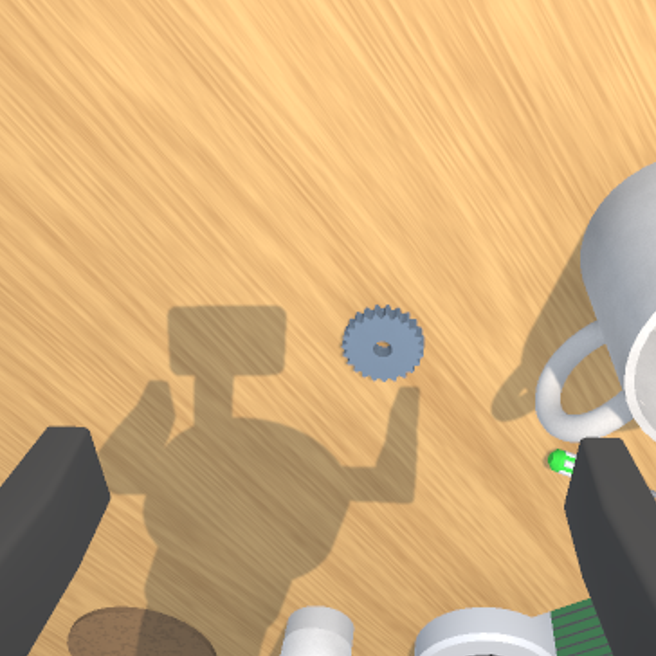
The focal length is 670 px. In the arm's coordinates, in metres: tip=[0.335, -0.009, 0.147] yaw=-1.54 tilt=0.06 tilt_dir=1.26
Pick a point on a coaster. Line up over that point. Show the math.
Coaster: pixel (139, 646)
Spot straight below the gripper: (387, 185)
Offset right in the image: about -0.162 m
Offset up in the image: about -0.328 m
Image right, in the arm's axes = (cos(yaw), sin(yaw)) = (cos(-1.54), sin(-1.54)) = (0.031, -1.000)
Image up, in the arm's axes = (-sin(yaw), cos(yaw)) = (1.000, 0.031)
Move = offset right * image right + offset up * image up = -0.162 * (0.031, -1.000) + (-0.328) * (1.000, 0.031) = (-0.333, 0.152) m
Goal = tip + move = (0.335, -0.009) + (-0.333, 0.152) = (0.002, 0.143) m
Length of the move = sqrt((-0.333)^2 + 0.152^2) = 0.366 m
Lined up to begin with (within 0.02 m)? 0.366 >= 0.02, so no
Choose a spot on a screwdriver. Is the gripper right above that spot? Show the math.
Screwdriver: pixel (564, 465)
Spot straight below the gripper: (387, 185)
Offset right in the image: about 0.089 m
Offset up in the image: about -0.135 m
Image right, in the arm's axes = (cos(yaw), sin(yaw)) = (cos(-1.54), sin(-1.54)) = (0.031, -1.000)
Image up, in the arm's axes = (-sin(yaw), cos(yaw)) = (1.000, 0.031)
Move = offset right * image right + offset up * image up = 0.089 * (0.031, -1.000) + (-0.135) * (1.000, 0.031) = (-0.132, -0.093) m
Goal = tip + move = (0.335, -0.009) + (-0.132, -0.093) = (0.203, -0.102) m
Length of the move = sqrt((-0.132)^2 + (-0.093)^2) = 0.161 m
Lined up (within 0.02 m)? 0.161 >= 0.02, so no
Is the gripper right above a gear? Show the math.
Gear: pixel (384, 330)
Spot straight below the gripper: (387, 185)
Offset right in the image: about 0.000 m
Offset up in the image: about -0.063 m
Image right, in the arm's axes = (cos(yaw), sin(yaw)) = (cos(-1.54), sin(-1.54)) = (0.031, -1.000)
Image up, in the arm's axes = (-sin(yaw), cos(yaw)) = (1.000, 0.031)
Move = offset right * image right + offset up * image up = 0.000 * (0.031, -1.000) + (-0.063) * (1.000, 0.031) = (-0.063, -0.002) m
Goal = tip + move = (0.335, -0.009) + (-0.063, -0.002) = (0.272, -0.011) m
Length of the move = sqrt((-0.063)^2 + (-0.002)^2) = 0.063 m
Lined up (within 0.02 m)? 0.063 >= 0.02, so no
